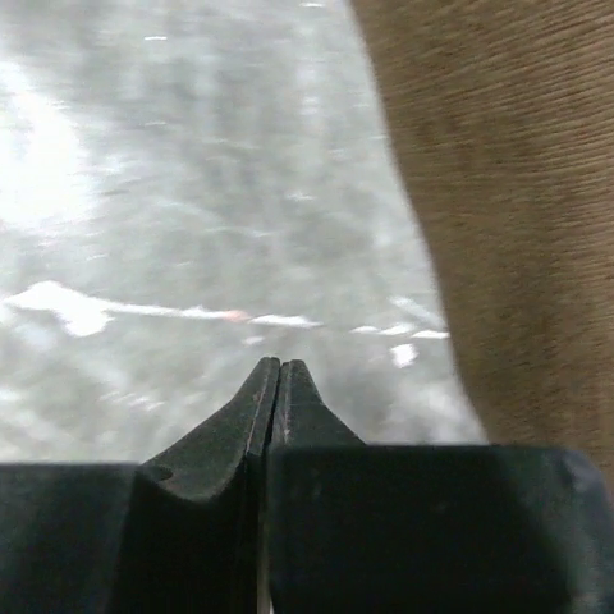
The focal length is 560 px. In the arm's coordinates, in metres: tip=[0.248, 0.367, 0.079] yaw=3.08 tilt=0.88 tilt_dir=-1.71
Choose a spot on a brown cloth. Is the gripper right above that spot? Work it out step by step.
Brown cloth: at (586, 160)
Where the gripper would land: (272, 353)
Offset right in the picture ≈ 0.040 m
Offset up in the picture ≈ 0.040 m
Picture right, in the arm's axes = (cos(yaw), sin(yaw)) = (cos(3.08), sin(3.08)) = (-0.998, 0.062)
Picture up, in the arm's axes = (-sin(yaw), cos(yaw)) = (-0.062, -0.998)
Move = offset right × picture right + offset up × picture up = 0.040 × (-0.998, 0.062) + 0.040 × (-0.062, -0.998) = (-0.042, -0.037) m
New position = tip + move = (0.248, 0.367) + (-0.042, -0.037) = (0.206, 0.330) m
Distance to move = √((-0.042)² + (-0.037)²) = 0.056 m
Lined up (within 0.02 m)? 0.056 ≥ 0.02, so no
